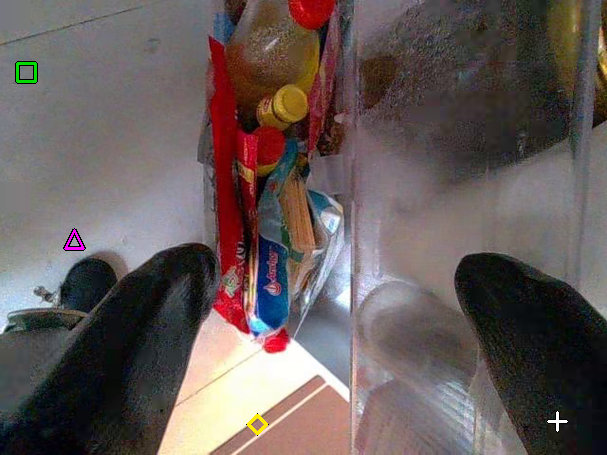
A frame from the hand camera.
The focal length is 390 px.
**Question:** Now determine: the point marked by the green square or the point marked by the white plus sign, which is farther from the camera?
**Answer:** the point marked by the green square

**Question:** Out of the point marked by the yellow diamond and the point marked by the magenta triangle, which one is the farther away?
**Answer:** The point marked by the yellow diamond is the more distant one.

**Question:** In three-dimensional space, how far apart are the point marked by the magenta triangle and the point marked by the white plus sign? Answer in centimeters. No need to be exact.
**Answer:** About 62 centimeters, straight-line.

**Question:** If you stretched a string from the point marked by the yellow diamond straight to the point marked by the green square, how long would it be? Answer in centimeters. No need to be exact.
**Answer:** Roughly 69 centimeters in a straight line.

